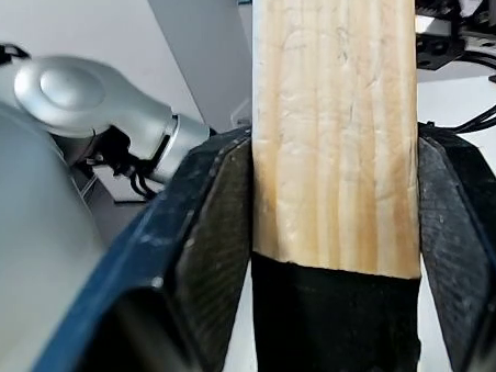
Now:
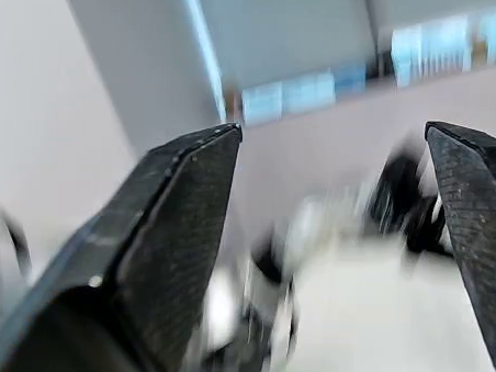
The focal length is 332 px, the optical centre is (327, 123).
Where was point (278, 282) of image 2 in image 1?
moved
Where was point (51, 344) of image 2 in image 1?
on the gripper
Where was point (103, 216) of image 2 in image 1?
on the gripper
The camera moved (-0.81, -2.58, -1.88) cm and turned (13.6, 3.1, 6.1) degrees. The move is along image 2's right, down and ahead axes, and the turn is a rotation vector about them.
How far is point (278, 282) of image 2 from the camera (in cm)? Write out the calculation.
Match in image 1: it moved, so can't triangulate
Estimated depth: about 40.9 cm
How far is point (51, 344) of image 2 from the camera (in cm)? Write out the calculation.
Match in image 1: it moves with the camera, so can't triangulate
Estimated depth: about 4.8 cm
